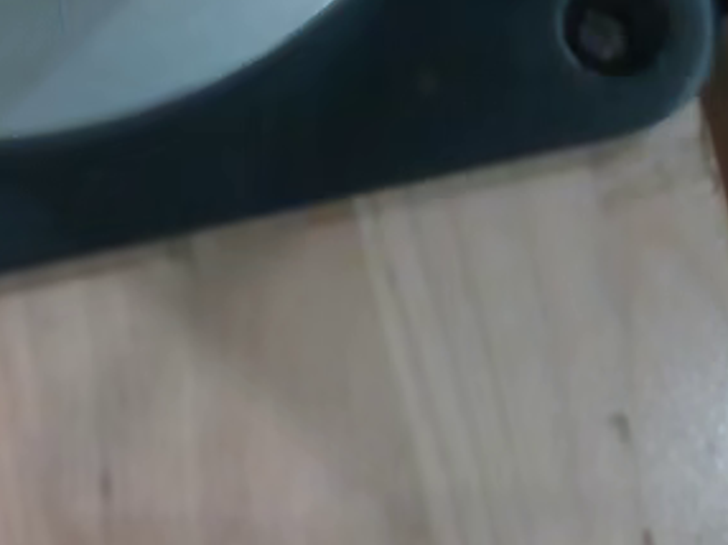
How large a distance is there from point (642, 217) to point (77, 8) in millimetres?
77

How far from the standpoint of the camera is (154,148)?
15.6 centimetres

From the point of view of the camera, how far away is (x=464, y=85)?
17.8 cm

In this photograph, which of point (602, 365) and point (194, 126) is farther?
point (602, 365)

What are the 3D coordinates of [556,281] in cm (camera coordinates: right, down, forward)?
(2.2, 0.1, 18.3)

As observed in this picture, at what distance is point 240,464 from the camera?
6.88 inches

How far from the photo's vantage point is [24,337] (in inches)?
6.76

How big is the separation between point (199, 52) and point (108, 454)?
0.156 ft

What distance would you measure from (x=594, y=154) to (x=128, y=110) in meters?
0.06

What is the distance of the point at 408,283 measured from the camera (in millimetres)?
180

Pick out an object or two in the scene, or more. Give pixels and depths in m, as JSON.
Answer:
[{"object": "wooden table", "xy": [248, 477], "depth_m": 0.175}]

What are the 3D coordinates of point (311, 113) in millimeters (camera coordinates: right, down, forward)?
(-5, -16, 160)

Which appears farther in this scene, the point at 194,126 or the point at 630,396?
the point at 630,396

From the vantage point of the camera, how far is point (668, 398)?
0.604ft

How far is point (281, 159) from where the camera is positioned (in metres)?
0.17

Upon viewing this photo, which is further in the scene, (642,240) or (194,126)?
(642,240)

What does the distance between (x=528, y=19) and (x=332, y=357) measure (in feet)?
0.14

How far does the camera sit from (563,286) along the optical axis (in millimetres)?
183
